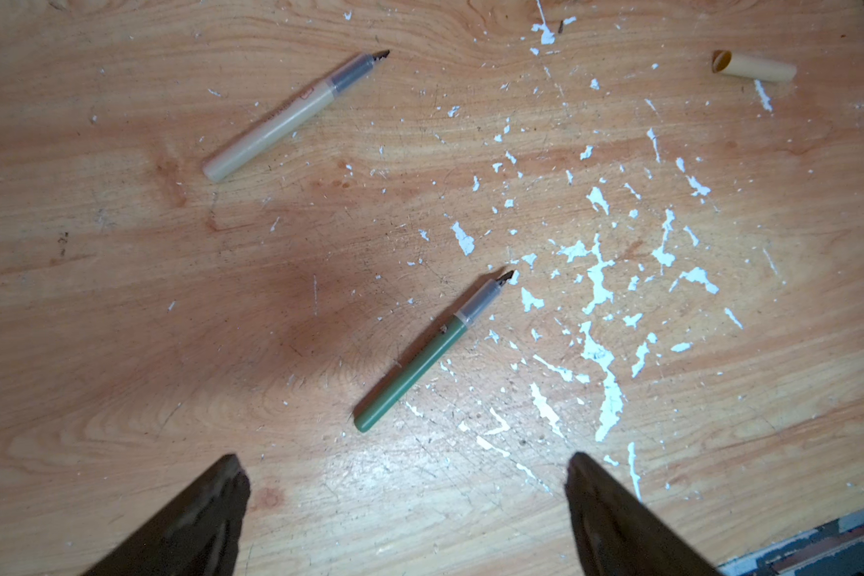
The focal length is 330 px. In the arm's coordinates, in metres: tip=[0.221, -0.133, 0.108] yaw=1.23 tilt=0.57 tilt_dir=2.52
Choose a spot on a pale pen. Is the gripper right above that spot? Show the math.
Pale pen: pixel (287, 118)
Where the gripper would land: (371, 391)
Gap right in the image ≈ -0.047 m
Gap up in the image ≈ 0.140 m
Image right, in the arm's axes = (cos(yaw), sin(yaw)) = (cos(1.23), sin(1.23)) = (0.334, 0.942)
Image up, in the arm's axes = (-sin(yaw), cos(yaw)) = (-0.942, 0.334)
Move = gap right * image right + gap up * image up = -0.047 * (0.334, 0.942) + 0.140 * (-0.942, 0.334) = (-0.148, 0.002) m
New position = tip + move = (0.221, -0.133) + (-0.148, 0.002) = (0.073, -0.131) m
Distance to move = sqrt((-0.148)^2 + 0.002^2) = 0.148 m
Lined up (within 0.02 m)? 0.148 >= 0.02, so no
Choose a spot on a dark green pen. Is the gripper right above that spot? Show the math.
Dark green pen: pixel (432, 350)
Where the gripper would land: (371, 391)
Gap right in the image ≈ 0.035 m
Gap up in the image ≈ 0.022 m
Image right, in the arm's axes = (cos(yaw), sin(yaw)) = (cos(1.23), sin(1.23)) = (0.334, 0.942)
Image up, in the arm's axes = (-sin(yaw), cos(yaw)) = (-0.942, 0.334)
Move = gap right * image right + gap up * image up = 0.035 * (0.334, 0.942) + 0.022 * (-0.942, 0.334) = (-0.009, 0.040) m
New position = tip + move = (0.221, -0.133) + (-0.009, 0.040) = (0.212, -0.093) m
Distance to move = sqrt((-0.009)^2 + 0.040^2) = 0.041 m
Lined up (within 0.02 m)? 0.041 >= 0.02, so no
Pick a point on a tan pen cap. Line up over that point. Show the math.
Tan pen cap: pixel (754, 66)
Where the gripper would land: (371, 391)
Gap right in the image ≈ 0.273 m
Gap up in the image ≈ 0.205 m
Image right, in the arm's axes = (cos(yaw), sin(yaw)) = (cos(1.23), sin(1.23)) = (0.334, 0.942)
Image up, in the arm's axes = (-sin(yaw), cos(yaw)) = (-0.942, 0.334)
Move = gap right * image right + gap up * image up = 0.273 * (0.334, 0.942) + 0.205 * (-0.942, 0.334) = (-0.102, 0.326) m
New position = tip + move = (0.221, -0.133) + (-0.102, 0.326) = (0.119, 0.193) m
Distance to move = sqrt((-0.102)^2 + 0.326^2) = 0.342 m
Lined up already (within 0.02 m)? 0.342 >= 0.02, so no
